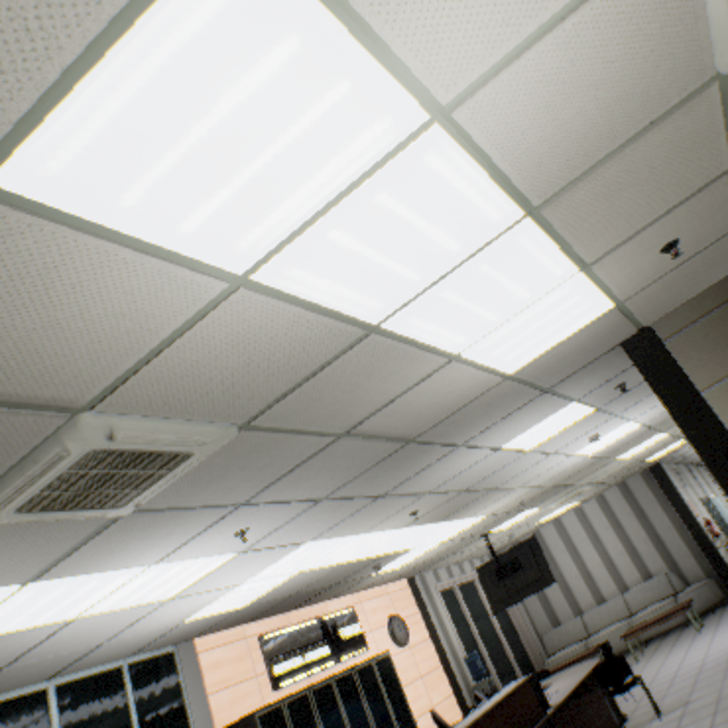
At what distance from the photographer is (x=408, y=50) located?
1775 mm

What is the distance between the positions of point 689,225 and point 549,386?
2.22 metres

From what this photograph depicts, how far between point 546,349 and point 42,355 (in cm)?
349

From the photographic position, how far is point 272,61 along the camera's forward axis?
164 centimetres

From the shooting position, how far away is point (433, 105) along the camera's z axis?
6.69ft

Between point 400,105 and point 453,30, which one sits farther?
point 400,105

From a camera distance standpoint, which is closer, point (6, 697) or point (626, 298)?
point (626, 298)

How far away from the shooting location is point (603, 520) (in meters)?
16.7

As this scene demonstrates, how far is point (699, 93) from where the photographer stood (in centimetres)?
258

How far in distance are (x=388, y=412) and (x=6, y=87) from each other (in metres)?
3.38

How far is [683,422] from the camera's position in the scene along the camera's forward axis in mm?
5120

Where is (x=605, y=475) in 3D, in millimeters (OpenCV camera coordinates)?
(5132, 2274, 13602)

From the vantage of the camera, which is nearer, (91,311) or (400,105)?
(400,105)

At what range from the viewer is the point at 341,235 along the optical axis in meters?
2.47

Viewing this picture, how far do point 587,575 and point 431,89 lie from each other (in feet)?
55.7

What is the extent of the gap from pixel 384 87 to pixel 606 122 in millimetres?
1162

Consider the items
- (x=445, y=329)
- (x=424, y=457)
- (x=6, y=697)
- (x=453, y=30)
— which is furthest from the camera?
(x=6, y=697)

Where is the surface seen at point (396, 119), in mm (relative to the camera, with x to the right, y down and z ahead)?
(110, -825, 2013)

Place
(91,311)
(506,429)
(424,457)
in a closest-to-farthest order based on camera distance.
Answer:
(91,311)
(424,457)
(506,429)

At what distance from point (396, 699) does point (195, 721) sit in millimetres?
3538

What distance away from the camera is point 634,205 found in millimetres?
3269

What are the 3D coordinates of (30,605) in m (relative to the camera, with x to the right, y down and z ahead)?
(-2.36, 1.67, 4.91)

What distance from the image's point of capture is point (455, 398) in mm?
4879
